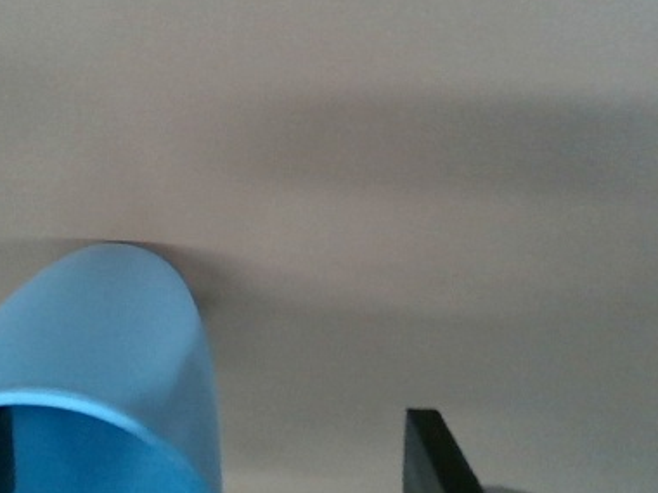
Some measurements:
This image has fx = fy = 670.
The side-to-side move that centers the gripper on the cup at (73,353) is 2.9 centimetres to the left.
